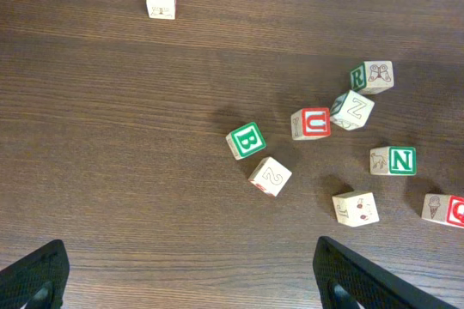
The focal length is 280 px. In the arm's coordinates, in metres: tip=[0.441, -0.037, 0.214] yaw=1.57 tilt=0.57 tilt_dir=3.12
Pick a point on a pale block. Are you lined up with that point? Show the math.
Pale block: at (270, 177)
Going straight down, the gripper lands at: (189, 207)
Error right in the image ≈ 0.084 m
Error up in the image ≈ 0.033 m
Image right, in the arm's axes = (cos(yaw), sin(yaw)) = (cos(1.57), sin(1.57)) = (0.001, 1.000)
Image up, in the arm's axes = (-sin(yaw), cos(yaw)) = (-1.000, 0.001)
Move = error right * image right + error up * image up = 0.084 * (0.001, 1.000) + 0.033 * (-1.000, 0.001) = (-0.033, 0.084) m
New position = tip + move = (0.441, -0.037) + (-0.033, 0.084) = (0.408, 0.047) m
Length of the move = sqrt((-0.033)^2 + 0.084^2) = 0.090 m
Lined up (within 0.02 m)? 0.090 >= 0.02, so no
